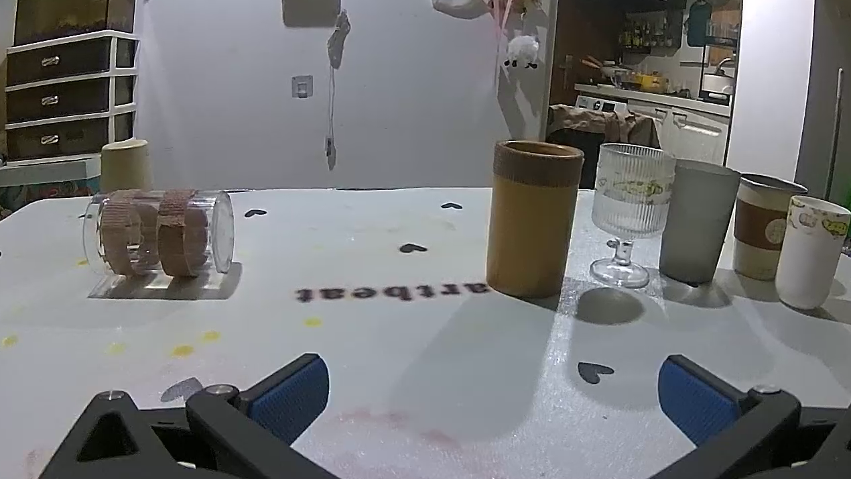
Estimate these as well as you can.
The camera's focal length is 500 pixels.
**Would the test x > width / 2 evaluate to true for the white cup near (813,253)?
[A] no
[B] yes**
B

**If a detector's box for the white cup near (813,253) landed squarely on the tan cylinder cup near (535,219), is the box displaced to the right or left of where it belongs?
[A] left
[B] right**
A

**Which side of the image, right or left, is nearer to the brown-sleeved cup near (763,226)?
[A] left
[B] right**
B

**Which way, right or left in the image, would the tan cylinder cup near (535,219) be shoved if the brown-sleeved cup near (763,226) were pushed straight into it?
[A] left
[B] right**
A

